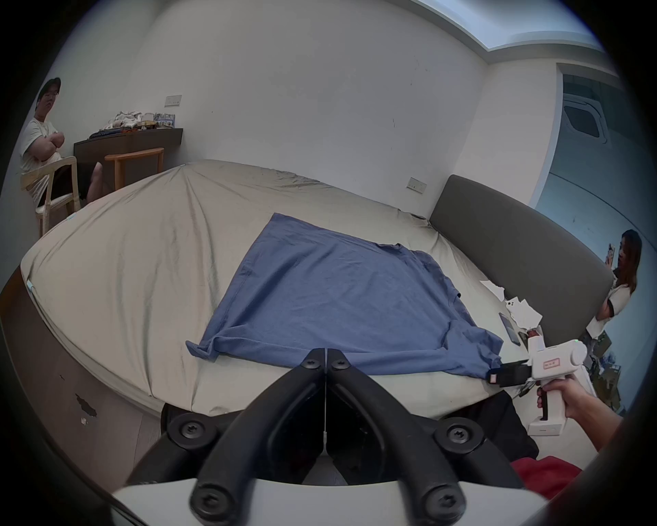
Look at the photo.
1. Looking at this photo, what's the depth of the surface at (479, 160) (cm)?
108.9
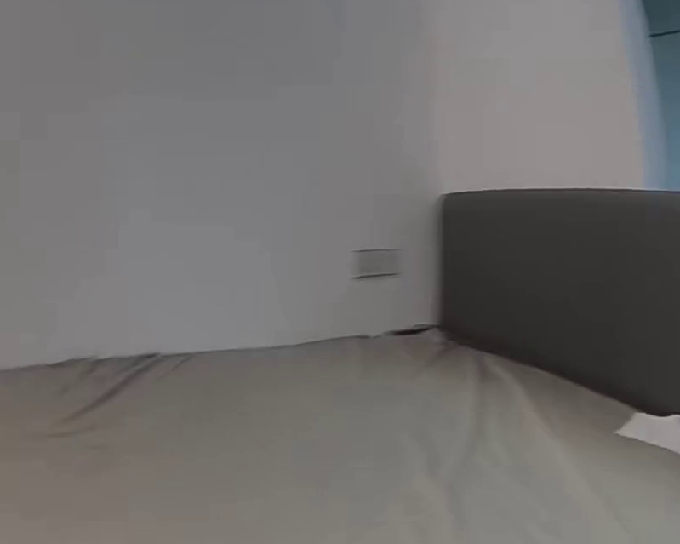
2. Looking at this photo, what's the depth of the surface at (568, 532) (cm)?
58.8
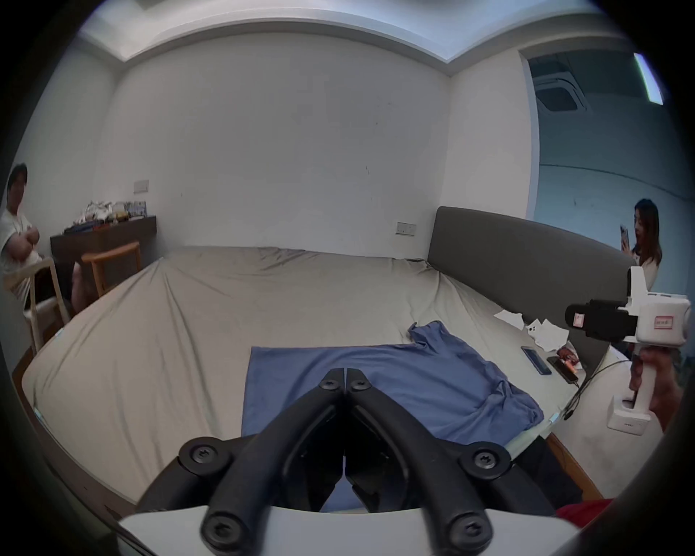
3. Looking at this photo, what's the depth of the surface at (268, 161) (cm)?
118.6
